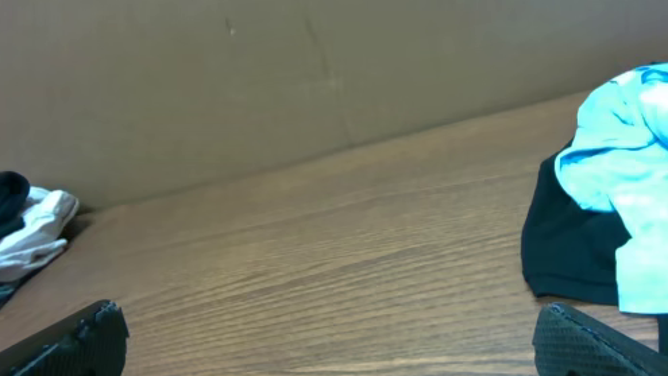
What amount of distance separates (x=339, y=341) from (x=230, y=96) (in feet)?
1.321

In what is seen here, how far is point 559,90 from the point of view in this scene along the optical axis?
1.867 ft

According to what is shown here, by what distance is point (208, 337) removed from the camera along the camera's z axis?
0.397 m

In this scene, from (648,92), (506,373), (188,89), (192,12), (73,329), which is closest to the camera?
(73,329)

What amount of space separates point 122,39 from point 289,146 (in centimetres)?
27.4

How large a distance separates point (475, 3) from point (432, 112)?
152mm

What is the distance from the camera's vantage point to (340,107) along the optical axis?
2.012 ft

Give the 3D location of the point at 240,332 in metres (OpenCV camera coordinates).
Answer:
(-0.081, 0.126, 0.388)

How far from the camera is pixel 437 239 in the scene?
40.6 centimetres

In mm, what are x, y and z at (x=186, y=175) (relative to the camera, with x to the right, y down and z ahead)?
(-241, -21, 715)

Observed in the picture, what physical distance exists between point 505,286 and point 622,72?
0.385 meters

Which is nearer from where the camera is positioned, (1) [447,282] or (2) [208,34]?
(1) [447,282]

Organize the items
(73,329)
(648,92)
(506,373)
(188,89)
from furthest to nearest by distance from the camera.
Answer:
(188,89), (648,92), (506,373), (73,329)

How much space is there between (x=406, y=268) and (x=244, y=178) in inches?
14.76

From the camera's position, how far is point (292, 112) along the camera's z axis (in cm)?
62.6

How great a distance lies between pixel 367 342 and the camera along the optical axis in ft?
1.092

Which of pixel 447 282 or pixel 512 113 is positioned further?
pixel 512 113

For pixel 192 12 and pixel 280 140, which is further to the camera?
pixel 280 140

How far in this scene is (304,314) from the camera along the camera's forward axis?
38.1cm

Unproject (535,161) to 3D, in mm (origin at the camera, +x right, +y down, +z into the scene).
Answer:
(212, -29, 461)

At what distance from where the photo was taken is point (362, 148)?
2.087 feet

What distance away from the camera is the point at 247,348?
0.369m

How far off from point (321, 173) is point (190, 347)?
292 mm
